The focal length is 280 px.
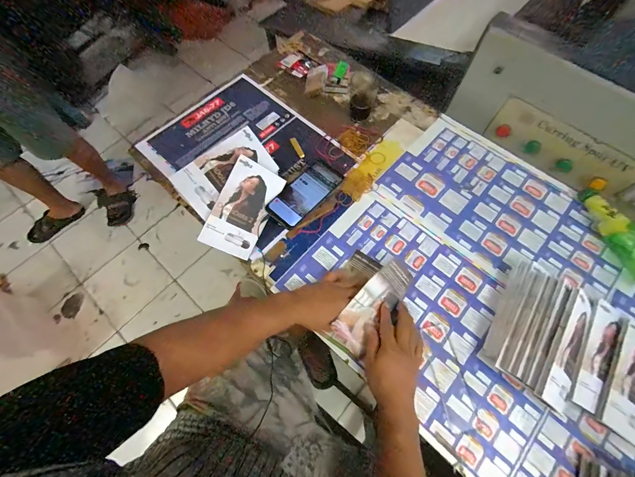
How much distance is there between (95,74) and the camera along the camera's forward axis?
1.751 meters

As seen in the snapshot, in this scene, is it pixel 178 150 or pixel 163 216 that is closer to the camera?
pixel 178 150

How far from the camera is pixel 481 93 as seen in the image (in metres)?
0.667

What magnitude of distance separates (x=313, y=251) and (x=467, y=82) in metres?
0.542

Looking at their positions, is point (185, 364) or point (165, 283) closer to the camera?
point (185, 364)

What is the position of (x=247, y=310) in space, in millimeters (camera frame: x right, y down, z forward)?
(-107, 110, 436)

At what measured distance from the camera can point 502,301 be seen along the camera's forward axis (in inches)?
20.70

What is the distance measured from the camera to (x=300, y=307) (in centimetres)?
47.5

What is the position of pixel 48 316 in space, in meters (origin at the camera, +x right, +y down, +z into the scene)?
(-1.188, 0.345, 1.257)

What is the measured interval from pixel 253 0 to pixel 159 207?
170.6cm

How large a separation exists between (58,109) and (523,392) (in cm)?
227.3

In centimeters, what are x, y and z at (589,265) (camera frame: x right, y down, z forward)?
(53.4, 5.3, 55.8)

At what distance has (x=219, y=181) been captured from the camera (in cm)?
54.1

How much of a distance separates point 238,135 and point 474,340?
0.578 meters

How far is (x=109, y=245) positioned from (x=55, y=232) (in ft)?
1.241

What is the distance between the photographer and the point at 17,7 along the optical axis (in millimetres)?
1254

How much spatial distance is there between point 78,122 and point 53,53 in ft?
1.102

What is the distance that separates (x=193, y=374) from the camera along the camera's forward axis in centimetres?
36.7

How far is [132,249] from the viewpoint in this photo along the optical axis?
1.379m

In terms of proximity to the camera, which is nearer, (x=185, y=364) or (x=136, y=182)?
(x=185, y=364)

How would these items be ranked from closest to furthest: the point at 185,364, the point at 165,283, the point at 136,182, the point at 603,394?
the point at 185,364
the point at 603,394
the point at 165,283
the point at 136,182

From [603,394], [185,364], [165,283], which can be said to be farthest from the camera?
[165,283]

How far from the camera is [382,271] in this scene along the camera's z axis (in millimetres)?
515
